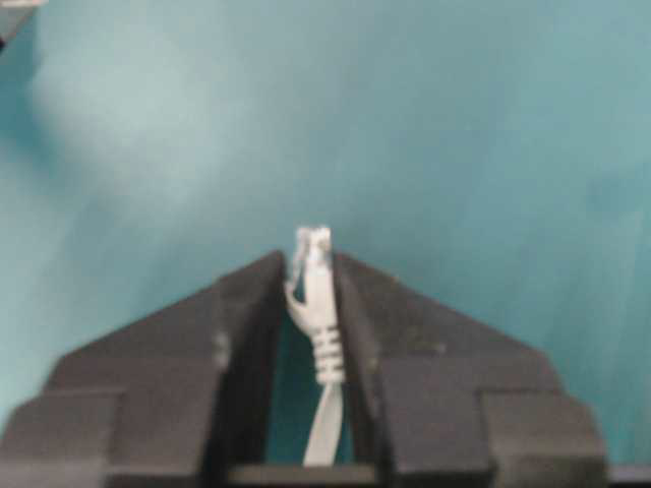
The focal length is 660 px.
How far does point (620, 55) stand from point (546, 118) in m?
0.03

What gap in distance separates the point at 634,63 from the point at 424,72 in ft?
0.19

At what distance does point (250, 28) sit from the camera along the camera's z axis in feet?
0.60

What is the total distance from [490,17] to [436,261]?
0.241ft

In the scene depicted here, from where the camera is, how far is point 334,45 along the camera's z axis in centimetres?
18.3

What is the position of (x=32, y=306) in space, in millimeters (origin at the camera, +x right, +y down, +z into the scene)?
(-71, 13, 162)

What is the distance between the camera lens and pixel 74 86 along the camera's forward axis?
177mm

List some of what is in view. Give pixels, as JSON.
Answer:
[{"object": "thin white cable", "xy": [320, 316]}]

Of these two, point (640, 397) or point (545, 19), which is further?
point (545, 19)

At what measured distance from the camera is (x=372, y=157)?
17.5cm

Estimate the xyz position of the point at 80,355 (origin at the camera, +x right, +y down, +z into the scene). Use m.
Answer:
(-0.030, 0.013, 0.082)

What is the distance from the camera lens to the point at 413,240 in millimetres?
169

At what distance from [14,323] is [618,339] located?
148mm

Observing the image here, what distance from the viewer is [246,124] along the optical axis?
17.6 centimetres

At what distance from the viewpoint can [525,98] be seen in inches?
7.11

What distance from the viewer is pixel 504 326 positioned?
0.539 feet

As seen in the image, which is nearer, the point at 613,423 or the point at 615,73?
the point at 613,423
